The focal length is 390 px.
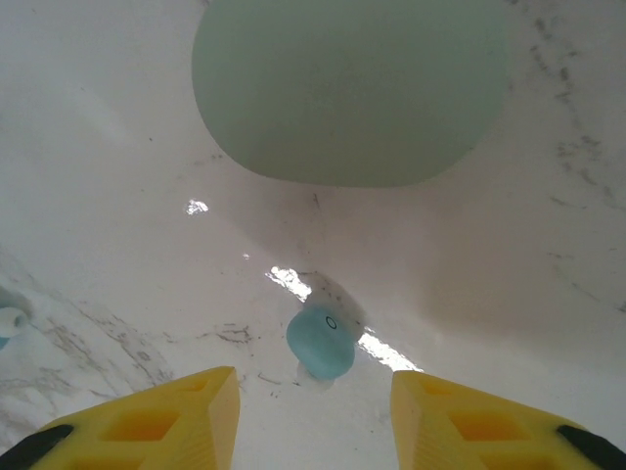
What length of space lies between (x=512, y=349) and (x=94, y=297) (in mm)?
142

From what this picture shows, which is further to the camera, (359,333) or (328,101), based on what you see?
(359,333)

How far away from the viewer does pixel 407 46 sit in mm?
65

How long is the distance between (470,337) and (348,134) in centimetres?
6.7

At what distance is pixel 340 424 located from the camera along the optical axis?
12.9 cm

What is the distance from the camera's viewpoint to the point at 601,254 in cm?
8.8

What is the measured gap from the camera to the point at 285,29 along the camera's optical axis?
0.069 m

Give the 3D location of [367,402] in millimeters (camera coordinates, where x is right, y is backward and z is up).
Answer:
(17, -122, -52)

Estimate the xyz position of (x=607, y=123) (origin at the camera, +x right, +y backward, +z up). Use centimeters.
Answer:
(6.1, -8.0, 2.4)

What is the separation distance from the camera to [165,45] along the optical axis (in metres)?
0.103

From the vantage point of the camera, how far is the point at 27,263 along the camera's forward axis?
0.150 m

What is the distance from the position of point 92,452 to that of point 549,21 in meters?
0.112

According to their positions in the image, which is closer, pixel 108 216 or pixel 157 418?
pixel 157 418

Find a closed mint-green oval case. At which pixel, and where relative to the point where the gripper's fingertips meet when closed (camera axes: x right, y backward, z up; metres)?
(352, 88), offset (0.007, 0.024, 0.062)

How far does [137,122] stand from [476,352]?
11.7 centimetres

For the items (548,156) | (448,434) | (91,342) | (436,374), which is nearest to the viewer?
(448,434)

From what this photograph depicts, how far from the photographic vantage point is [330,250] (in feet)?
0.356

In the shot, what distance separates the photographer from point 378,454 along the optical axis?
0.421 feet
